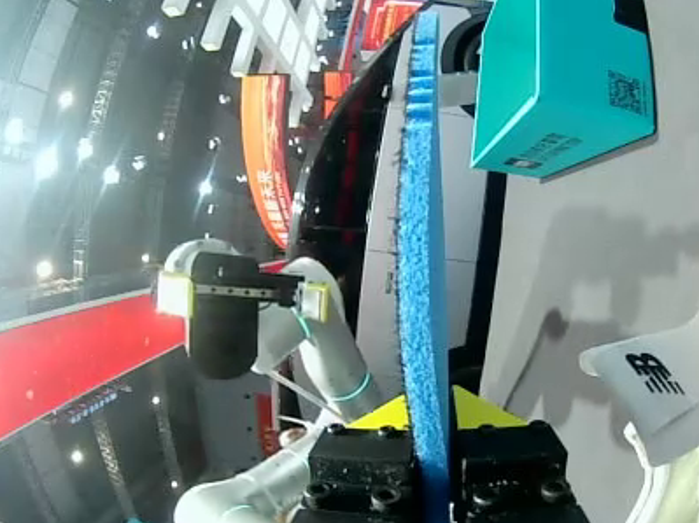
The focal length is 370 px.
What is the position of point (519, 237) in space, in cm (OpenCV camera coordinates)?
(36.2, -5.4, 73.8)

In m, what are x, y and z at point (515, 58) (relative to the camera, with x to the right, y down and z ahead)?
(0.308, -0.408, 0.602)

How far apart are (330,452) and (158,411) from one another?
7248 mm

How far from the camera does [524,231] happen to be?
0.70 m

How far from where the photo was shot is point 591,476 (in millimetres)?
312

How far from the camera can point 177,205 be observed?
599.1cm

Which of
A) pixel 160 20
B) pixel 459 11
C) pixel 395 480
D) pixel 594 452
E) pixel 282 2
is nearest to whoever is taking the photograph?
pixel 395 480

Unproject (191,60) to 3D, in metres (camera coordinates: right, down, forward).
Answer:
(-2.985, -3.415, 5.455)

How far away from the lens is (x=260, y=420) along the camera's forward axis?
6.69 meters

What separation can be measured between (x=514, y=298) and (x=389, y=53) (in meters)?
2.43

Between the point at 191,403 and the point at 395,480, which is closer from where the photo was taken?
the point at 395,480

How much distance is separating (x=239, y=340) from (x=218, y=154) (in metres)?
6.92

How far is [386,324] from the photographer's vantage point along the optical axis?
2.60 meters

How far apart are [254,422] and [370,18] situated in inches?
315.04

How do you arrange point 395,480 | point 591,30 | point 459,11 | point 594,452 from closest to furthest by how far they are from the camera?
point 395,480 < point 591,30 < point 594,452 < point 459,11

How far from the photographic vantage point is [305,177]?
2690 millimetres

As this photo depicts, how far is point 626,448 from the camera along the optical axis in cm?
26.1

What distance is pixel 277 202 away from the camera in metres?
6.52

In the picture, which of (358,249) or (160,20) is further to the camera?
(160,20)

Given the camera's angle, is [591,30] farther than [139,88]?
No

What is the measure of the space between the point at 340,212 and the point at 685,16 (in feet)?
8.36

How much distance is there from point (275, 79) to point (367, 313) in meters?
5.49

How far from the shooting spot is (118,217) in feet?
16.08
